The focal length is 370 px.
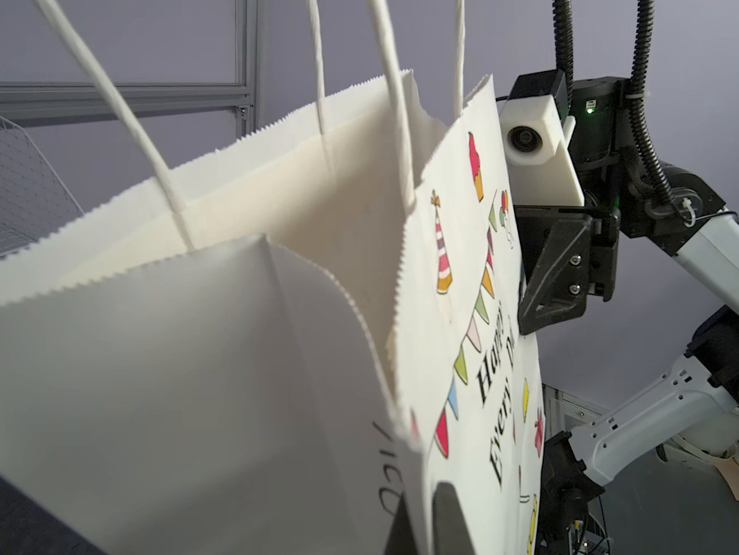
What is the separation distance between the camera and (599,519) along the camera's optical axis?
553 millimetres

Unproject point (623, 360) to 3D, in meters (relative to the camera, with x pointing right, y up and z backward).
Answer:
(0.529, -0.162, -0.711)

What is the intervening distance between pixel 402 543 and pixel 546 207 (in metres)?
0.208

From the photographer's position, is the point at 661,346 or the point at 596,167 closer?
the point at 596,167

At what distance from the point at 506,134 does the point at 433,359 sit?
0.156 meters

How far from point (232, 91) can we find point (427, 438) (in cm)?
81.4

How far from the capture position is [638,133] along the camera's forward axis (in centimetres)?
25.0

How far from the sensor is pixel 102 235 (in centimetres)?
9.1

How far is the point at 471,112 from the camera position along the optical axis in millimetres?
155

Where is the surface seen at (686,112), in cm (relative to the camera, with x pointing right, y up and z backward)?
(48.7, 23.7, -52.4)

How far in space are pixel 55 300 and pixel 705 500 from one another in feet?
3.107

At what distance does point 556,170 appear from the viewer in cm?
21.0

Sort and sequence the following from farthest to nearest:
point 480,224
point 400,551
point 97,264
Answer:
point 480,224
point 97,264
point 400,551

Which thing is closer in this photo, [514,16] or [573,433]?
[573,433]

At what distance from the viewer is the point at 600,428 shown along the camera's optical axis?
448 millimetres

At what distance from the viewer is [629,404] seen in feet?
1.435

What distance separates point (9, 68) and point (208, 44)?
0.974ft

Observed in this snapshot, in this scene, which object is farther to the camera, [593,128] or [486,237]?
[593,128]

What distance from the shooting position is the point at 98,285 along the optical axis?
0.079m

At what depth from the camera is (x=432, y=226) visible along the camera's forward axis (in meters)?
0.102

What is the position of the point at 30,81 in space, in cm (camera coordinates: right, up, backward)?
(-39.3, 21.4, -51.0)

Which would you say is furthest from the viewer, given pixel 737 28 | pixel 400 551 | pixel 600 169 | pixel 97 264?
pixel 737 28

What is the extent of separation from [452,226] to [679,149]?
657 mm
